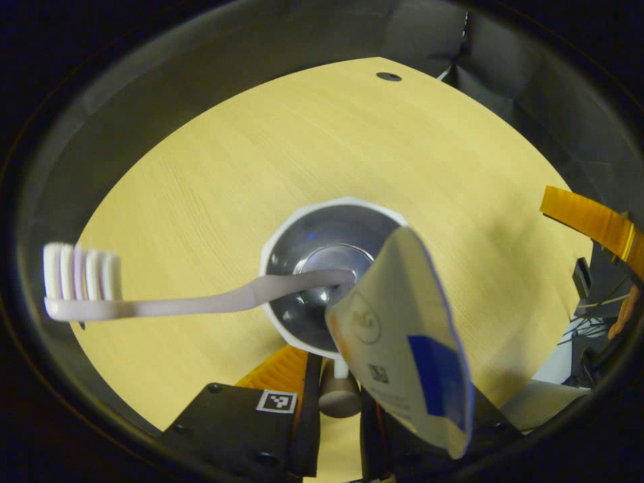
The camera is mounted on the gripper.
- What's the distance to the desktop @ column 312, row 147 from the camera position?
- 25.4 centimetres
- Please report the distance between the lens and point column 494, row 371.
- 17.0 centimetres
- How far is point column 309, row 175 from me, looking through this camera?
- 24.4 centimetres
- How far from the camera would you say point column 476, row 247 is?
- 21.7 centimetres
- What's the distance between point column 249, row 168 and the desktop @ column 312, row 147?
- 8.8 centimetres
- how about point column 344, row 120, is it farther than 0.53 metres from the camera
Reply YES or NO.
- NO
